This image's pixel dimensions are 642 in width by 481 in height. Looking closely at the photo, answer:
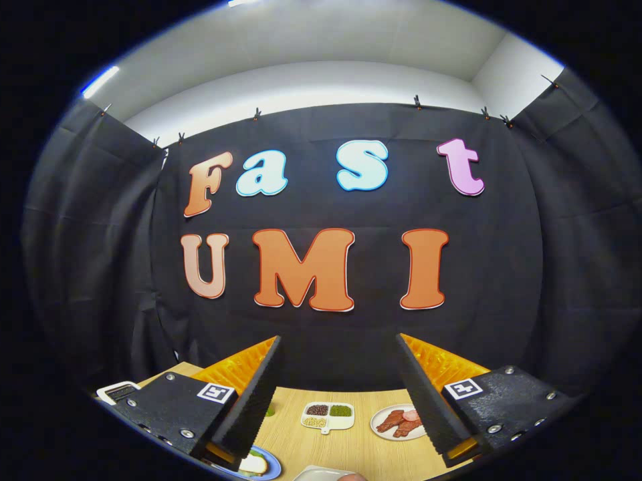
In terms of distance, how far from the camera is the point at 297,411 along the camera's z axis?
18.62 inches

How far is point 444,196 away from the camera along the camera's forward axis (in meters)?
0.629

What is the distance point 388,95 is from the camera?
0.835 metres

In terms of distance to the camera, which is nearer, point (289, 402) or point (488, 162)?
point (289, 402)

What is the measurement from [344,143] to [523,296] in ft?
3.032

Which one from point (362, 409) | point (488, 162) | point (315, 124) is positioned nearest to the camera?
point (362, 409)

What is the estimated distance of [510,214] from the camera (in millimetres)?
558

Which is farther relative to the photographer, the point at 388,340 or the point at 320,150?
the point at 320,150

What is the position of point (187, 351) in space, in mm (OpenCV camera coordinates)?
(-757, 680, 894)

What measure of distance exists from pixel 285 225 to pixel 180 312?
0.778 metres

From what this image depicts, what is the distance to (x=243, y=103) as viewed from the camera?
1.063 meters

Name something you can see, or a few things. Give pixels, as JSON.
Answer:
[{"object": "blue plate", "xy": [272, 469]}, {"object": "small white divided tray", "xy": [328, 417]}, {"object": "round white plate", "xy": [381, 432]}]

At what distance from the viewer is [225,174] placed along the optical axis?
0.861 m

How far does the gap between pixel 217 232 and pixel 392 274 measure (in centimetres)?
68.2

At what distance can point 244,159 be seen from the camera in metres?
0.850

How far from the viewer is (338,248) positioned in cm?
67.5

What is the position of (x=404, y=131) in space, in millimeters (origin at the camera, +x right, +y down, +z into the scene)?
(313, -496, 713)

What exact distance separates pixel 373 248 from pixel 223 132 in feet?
3.301
